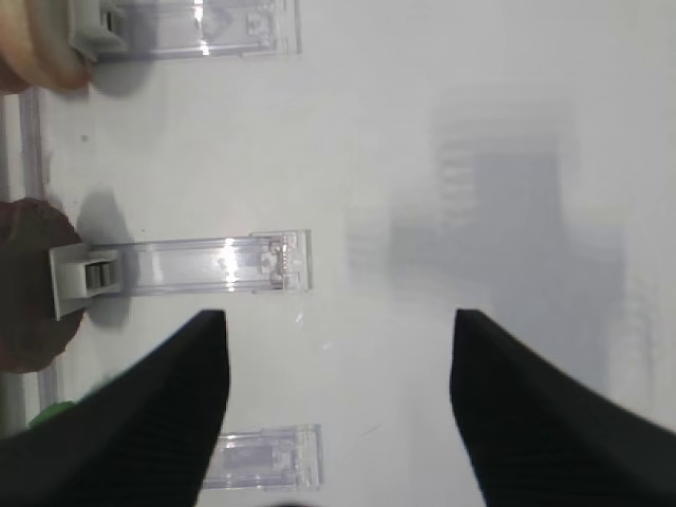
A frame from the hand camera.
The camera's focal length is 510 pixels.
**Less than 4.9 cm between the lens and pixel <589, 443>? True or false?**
False

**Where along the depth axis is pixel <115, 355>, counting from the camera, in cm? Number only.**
33.5

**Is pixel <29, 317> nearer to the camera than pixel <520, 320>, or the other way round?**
pixel <29, 317>

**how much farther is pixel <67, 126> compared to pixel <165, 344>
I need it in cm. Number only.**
22.8

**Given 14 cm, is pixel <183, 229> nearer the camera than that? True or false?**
False

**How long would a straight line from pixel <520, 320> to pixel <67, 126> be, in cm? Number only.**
31.0

